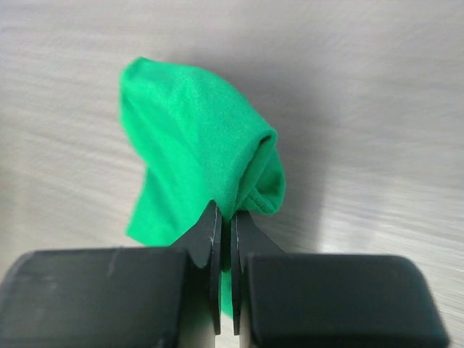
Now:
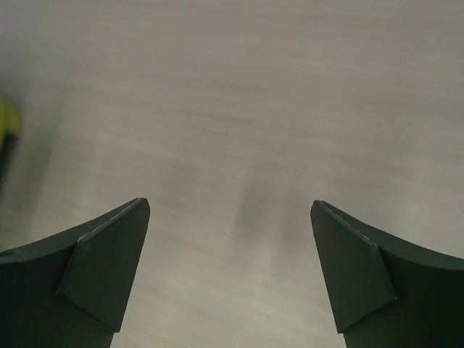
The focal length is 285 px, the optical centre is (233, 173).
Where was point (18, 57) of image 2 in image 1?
out of view
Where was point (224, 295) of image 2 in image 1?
hidden
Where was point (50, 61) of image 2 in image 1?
out of view
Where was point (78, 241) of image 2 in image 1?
on the gripper
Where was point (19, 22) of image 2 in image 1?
out of view
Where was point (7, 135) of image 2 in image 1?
out of view
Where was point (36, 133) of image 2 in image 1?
out of view
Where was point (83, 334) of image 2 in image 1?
on the gripper
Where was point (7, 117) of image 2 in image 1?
out of view
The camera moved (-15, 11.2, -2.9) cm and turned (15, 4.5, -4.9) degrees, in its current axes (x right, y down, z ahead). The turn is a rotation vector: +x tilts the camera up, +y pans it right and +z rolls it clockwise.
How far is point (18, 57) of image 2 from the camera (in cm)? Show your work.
Match in image 1: out of view, so can't triangulate
Estimated depth ≈ 47.6 cm
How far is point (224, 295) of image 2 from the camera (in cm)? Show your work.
Match in image 1: hidden, so can't triangulate
Estimated depth ≈ 30.6 cm
